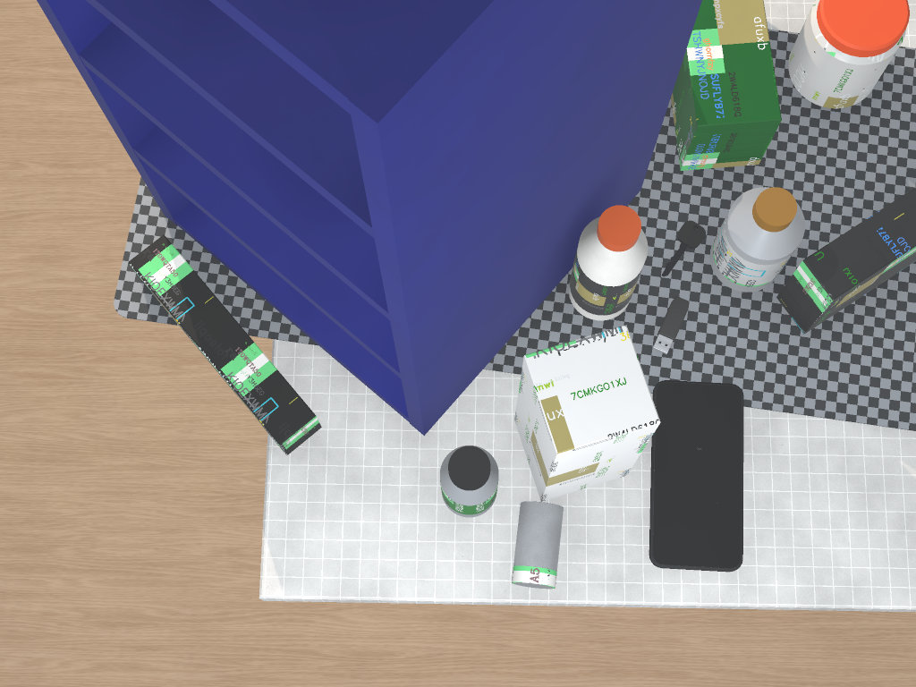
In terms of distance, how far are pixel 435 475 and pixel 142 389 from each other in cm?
105.9

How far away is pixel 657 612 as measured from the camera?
1.985 m

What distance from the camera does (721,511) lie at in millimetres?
1088

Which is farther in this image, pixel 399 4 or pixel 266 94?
pixel 266 94

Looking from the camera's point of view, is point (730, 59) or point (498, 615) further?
point (498, 615)

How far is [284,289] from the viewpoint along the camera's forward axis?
1129 millimetres

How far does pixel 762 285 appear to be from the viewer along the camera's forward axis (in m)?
1.130

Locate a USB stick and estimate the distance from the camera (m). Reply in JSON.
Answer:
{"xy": [671, 324], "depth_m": 1.125}

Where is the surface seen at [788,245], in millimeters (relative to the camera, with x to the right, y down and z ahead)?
(245, -72, 1059)

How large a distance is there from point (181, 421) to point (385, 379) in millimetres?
1012

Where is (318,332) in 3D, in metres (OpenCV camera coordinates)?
(-0.109, -0.009, 1.120)

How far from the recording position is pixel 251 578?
6.562ft

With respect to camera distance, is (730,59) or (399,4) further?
(730,59)

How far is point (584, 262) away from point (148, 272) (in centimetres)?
33.7

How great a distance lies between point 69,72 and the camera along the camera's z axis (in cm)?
220.2

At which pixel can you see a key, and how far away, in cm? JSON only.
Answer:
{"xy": [686, 241], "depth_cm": 114.9}

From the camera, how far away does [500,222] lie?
82.0cm

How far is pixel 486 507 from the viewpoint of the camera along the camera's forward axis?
107.6 centimetres

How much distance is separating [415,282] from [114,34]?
0.879 feet
